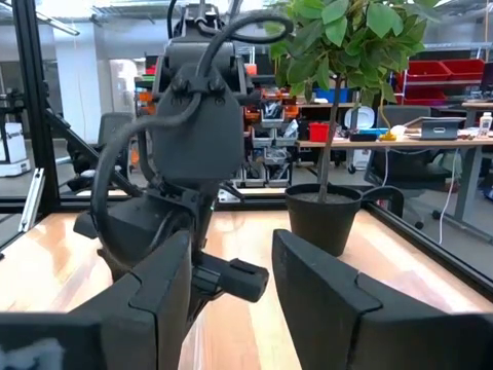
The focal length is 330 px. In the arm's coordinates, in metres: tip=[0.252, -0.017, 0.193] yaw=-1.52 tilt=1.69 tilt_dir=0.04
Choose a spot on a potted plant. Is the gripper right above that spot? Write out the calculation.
Potted plant: at (351, 45)
Where the gripper would land: below the image
Error right in the image ≈ 0.169 m
Error up in the image ≈ 0.305 m
Image right, in the arm's axes = (cos(yaw), sin(yaw)) = (cos(-1.52), sin(-1.52)) = (0.051, -0.999)
Image up, in the arm's axes = (-sin(yaw), cos(yaw)) = (0.999, 0.051)
Move = error right * image right + error up * image up = 0.169 * (0.051, -0.999) + 0.305 * (0.999, 0.051) = (0.313, -0.153) m
Goal = tip + move = (0.252, -0.017) + (0.313, -0.153) = (0.565, -0.170) m
Distance to move = sqrt(0.313^2 + (-0.153)^2) = 0.348 m
Lined up (within 0.02 m)? 0.348 >= 0.02, so no
